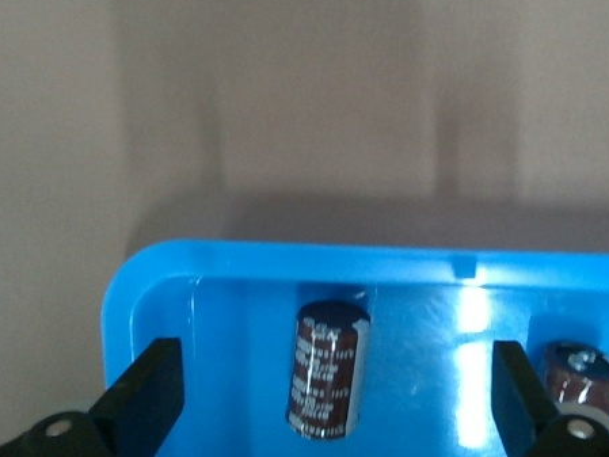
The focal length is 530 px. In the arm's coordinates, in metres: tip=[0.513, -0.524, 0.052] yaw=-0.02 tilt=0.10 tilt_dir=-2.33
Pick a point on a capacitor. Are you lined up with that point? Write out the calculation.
Capacitor: at (331, 343)
Going straight down, the gripper lands at: (349, 320)
Offset right in the picture: about -0.006 m
Offset up in the picture: about -0.006 m
Picture right, in the arm's axes = (cos(yaw), sin(yaw)) = (cos(-0.02), sin(-0.02)) = (1.000, -0.020)
Picture up, in the arm's axes = (-sin(yaw), cos(yaw)) = (0.020, 1.000)
Move = offset right * picture right + offset up * picture up = -0.006 * (1.000, -0.020) + (-0.006) * (0.020, 1.000) = (-0.006, -0.006) m
New position = tip + move = (0.513, -0.524) + (-0.006, -0.006) = (0.507, -0.530) m
Distance to move = sqrt((-0.006)^2 + (-0.006)^2) = 0.008 m
Lined up (within 0.02 m)? 0.008 < 0.02, so yes
